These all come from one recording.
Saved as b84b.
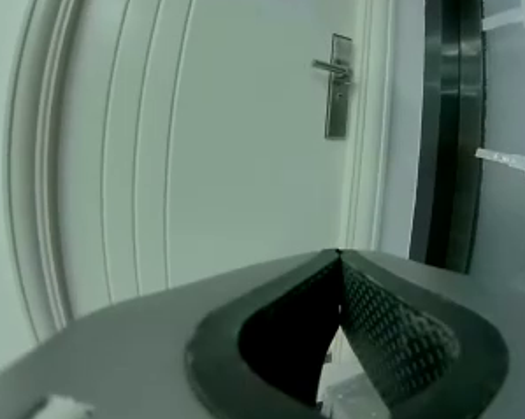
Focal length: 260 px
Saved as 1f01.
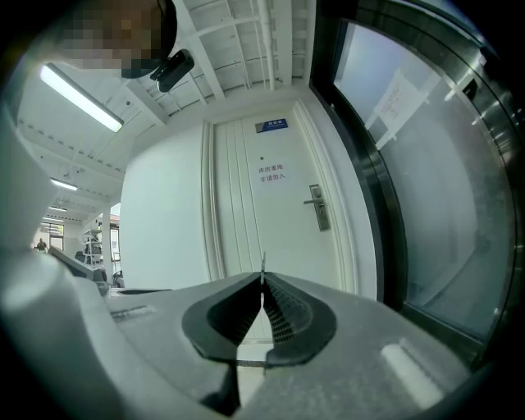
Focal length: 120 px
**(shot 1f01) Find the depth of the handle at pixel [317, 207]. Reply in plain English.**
32.1 inches from the camera.

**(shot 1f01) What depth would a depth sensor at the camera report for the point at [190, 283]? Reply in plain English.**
Roughly 31.2 inches from the viewpoint.

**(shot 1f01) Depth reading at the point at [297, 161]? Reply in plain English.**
Looks like 35.4 inches.

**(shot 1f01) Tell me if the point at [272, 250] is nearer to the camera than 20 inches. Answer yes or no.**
No

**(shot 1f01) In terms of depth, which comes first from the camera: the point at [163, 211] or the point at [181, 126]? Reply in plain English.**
The point at [163, 211], it seems.

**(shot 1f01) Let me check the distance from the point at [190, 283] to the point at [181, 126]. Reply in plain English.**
Roughly 63.0 inches in a straight line.

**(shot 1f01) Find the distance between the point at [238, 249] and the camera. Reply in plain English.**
It's roughly 32.9 inches from the lens.

